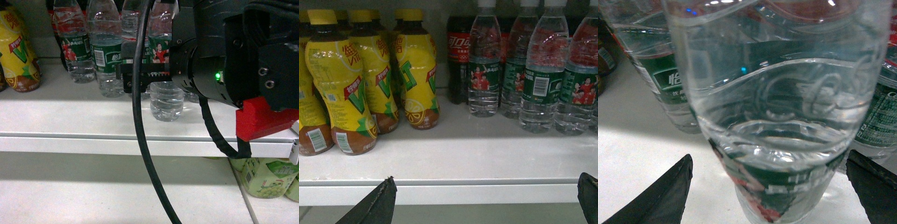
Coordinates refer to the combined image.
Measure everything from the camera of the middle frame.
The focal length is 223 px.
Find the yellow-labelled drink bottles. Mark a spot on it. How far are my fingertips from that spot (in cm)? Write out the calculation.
Where the fingertips would meet: pixel (485, 187), depth ≈ 10.0 cm
Yellow-labelled drink bottles: pixel (355, 76), depth ≈ 29.9 cm
Ahead = object depth - fingertip depth = 29.9 - 10.0 = 19.9 cm
Right of the fingertips ≈ -15.9 cm
Down from the fingertips ≈ -10.6 cm
Total distance = sqrt(ahead^2 + right^2 + down^2) = sqrt(19.9^2 + (-15.9)^2 + (-10.6)^2) = 27.6 cm
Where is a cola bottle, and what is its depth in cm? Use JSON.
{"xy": [459, 54], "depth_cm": 46.1}
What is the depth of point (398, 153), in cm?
36.1
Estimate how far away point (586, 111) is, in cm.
37.9
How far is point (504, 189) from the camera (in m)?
0.305
